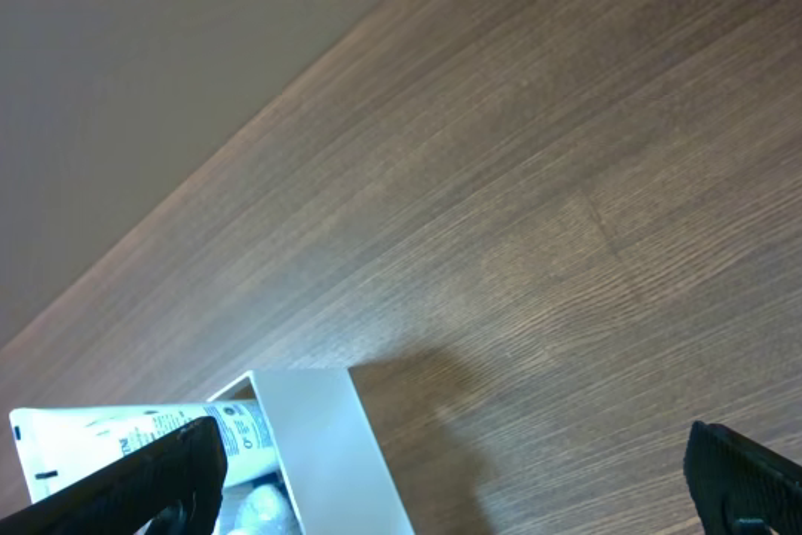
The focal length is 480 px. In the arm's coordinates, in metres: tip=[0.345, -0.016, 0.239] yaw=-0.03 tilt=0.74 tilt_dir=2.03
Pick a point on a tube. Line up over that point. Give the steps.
Tube: at (72, 439)
Spot straight below the gripper: (618, 391)
Error right in the picture ≈ -0.238 m
Error up in the picture ≈ -0.022 m
Picture right, in the arm's axes = (cos(yaw), sin(yaw)) = (cos(-0.03), sin(-0.03)) = (1.000, -0.030)
Picture up, in the arm's axes = (-sin(yaw), cos(yaw)) = (0.030, 1.000)
Move = error right × picture right + error up × picture up = -0.238 × (1.000, -0.030) + (-0.022) × (0.030, 1.000) = (-0.239, -0.015) m
New position = tip + move = (0.345, -0.016) + (-0.239, -0.015) = (0.106, -0.031) m
Length of the move = √((-0.239)² + (-0.015)²) = 0.239 m
Lined up before moving (within 0.02 m)? 0.239 ≥ 0.02, so no
